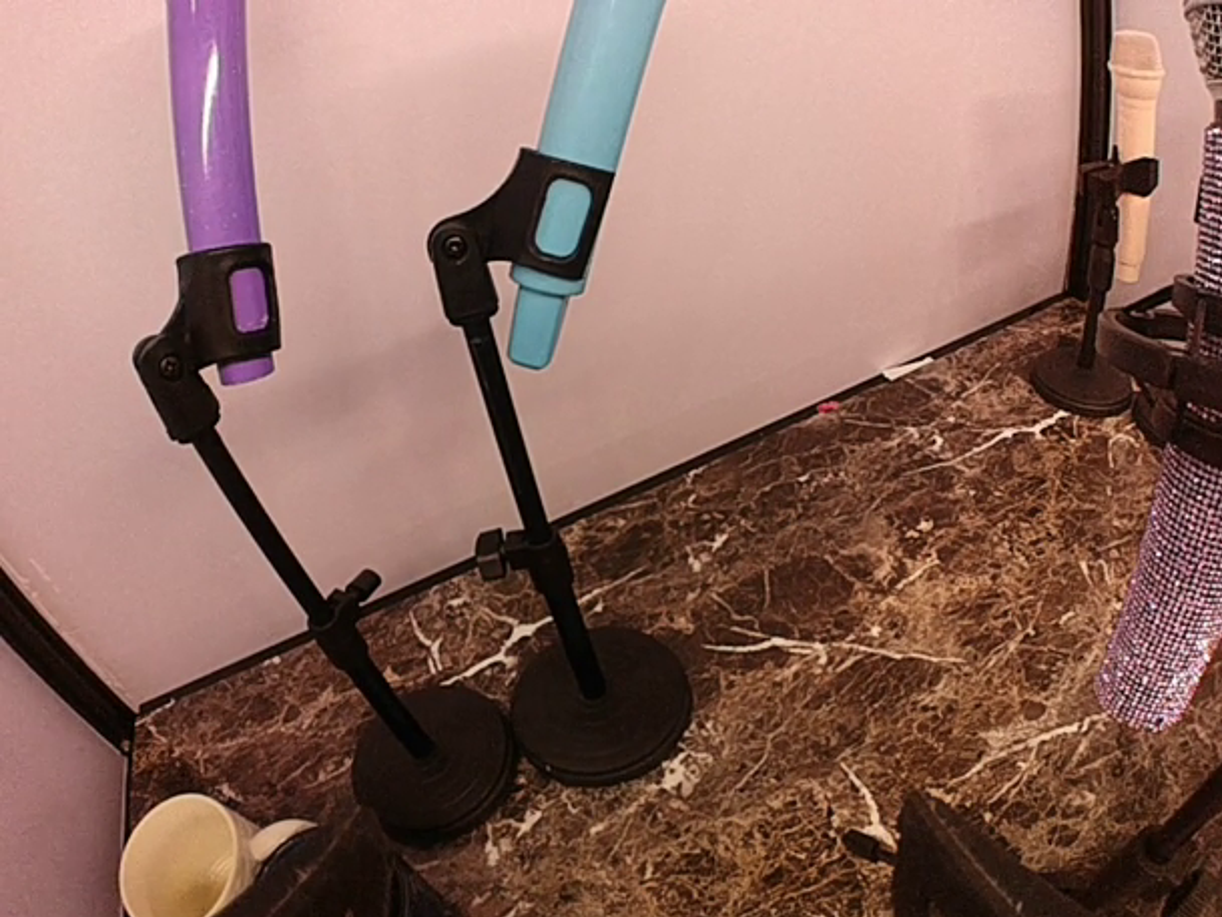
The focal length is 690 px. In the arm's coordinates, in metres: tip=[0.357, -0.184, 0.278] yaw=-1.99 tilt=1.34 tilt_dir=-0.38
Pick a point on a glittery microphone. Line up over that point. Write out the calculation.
Glittery microphone: pixel (1218, 490)
Spot straight below the gripper: below the image
Gap right in the image ≈ 0.155 m
Gap up in the image ≈ 0.066 m
Image right, in the arm's axes = (cos(yaw), sin(yaw)) = (cos(-1.99), sin(-1.99)) = (-0.407, -0.913)
Image up, in the arm's axes = (-sin(yaw), cos(yaw)) = (0.913, -0.407)
Move = gap right · image right + gap up · image up = 0.155 · (-0.407, -0.913) + 0.066 · (0.913, -0.407) = (-0.003, -0.168) m
Target = tip + move = (0.357, -0.184) + (-0.003, -0.168) = (0.354, -0.352) m
Distance to move = √((-0.003)² + (-0.168)²) = 0.168 m
Lined up before moving (within 0.02 m)? 0.168 ≥ 0.02, so no
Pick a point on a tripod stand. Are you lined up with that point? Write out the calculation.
Tripod stand: pixel (434, 761)
Spot straight below the gripper: below the image
Gap right in the image ≈ -0.167 m
Gap up in the image ≈ 0.163 m
Image right, in the arm's axes = (cos(yaw), sin(yaw)) = (cos(-1.99), sin(-1.99)) = (-0.407, -0.913)
Image up, in the arm's axes = (-sin(yaw), cos(yaw)) = (0.913, -0.407)
Move = gap right · image right + gap up · image up = -0.167 · (-0.407, -0.913) + 0.163 · (0.913, -0.407) = (0.217, 0.086) m
Target = tip + move = (0.357, -0.184) + (0.217, 0.086) = (0.574, -0.098) m
Distance to move = √(0.217² + 0.086²) = 0.233 m
Lined up (within 0.02 m)? 0.233 ≥ 0.02, so no
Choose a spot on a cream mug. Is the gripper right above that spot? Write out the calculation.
Cream mug: pixel (193, 853)
Spot straight below the gripper: below the image
Gap right in the image ≈ -0.301 m
Gap up in the image ≈ 0.074 m
Image right, in the arm's axes = (cos(yaw), sin(yaw)) = (cos(-1.99), sin(-1.99)) = (-0.407, -0.913)
Image up, in the arm's axes = (-sin(yaw), cos(yaw)) = (0.913, -0.407)
Move = gap right · image right + gap up · image up = -0.301 · (-0.407, -0.913) + 0.074 · (0.913, -0.407) = (0.190, 0.245) m
Target = tip + move = (0.357, -0.184) + (0.190, 0.245) = (0.547, 0.061) m
Distance to move = √(0.190² + 0.245²) = 0.310 m
Lined up (within 0.02 m)? 0.310 ≥ 0.02, so no
